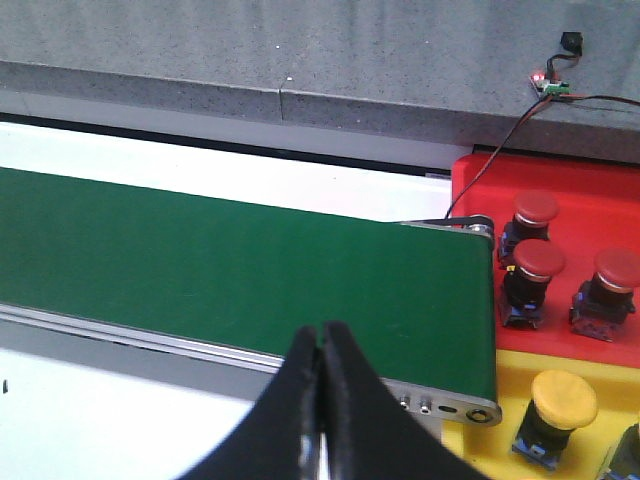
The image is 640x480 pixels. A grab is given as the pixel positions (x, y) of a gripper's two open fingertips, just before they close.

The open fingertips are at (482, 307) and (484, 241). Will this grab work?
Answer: No

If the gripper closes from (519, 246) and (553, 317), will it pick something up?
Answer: Yes

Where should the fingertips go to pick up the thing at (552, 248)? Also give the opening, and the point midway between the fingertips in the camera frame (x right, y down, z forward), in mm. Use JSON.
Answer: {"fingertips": [[494, 264], [568, 293]], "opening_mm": 59, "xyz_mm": [175, 41, 407]}

